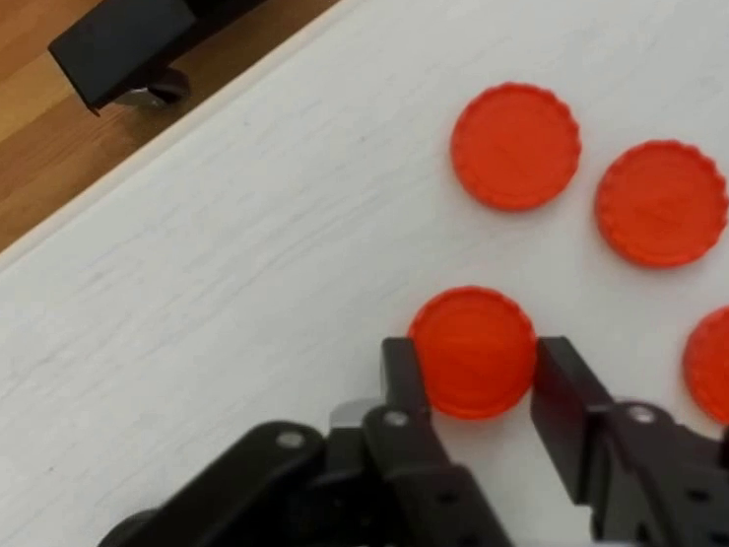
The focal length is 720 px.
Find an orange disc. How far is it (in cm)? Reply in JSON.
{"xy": [474, 353], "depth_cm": 17.2}
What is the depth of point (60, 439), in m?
0.179
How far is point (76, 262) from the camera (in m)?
0.180
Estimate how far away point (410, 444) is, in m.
0.119
